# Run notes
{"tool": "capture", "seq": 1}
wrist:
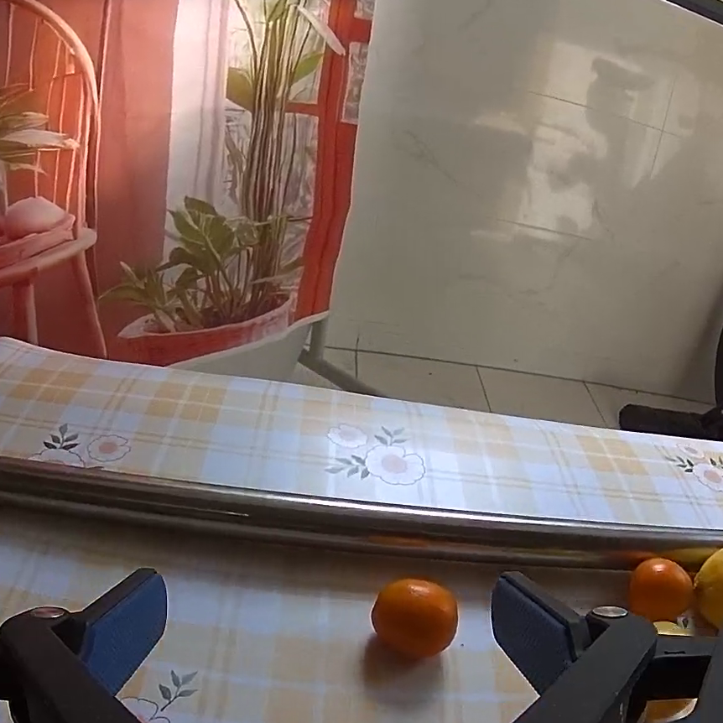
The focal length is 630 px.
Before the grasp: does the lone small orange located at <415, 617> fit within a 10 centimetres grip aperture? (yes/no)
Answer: Yes
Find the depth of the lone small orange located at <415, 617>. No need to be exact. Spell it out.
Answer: Twenty-seven centimetres
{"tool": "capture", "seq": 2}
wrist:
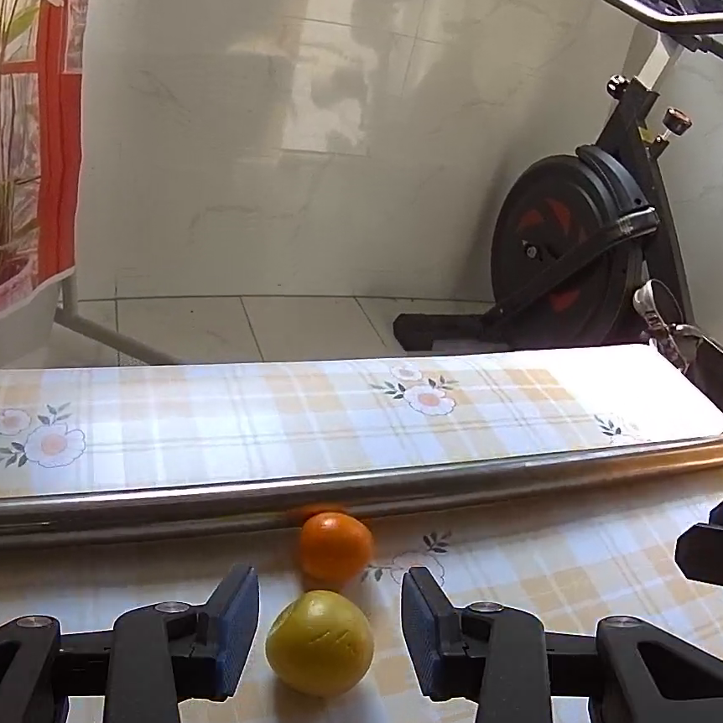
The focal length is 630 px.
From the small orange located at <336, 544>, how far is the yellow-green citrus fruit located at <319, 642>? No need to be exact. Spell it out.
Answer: Seven centimetres
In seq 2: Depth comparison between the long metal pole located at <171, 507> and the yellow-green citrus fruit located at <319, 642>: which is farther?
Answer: The long metal pole
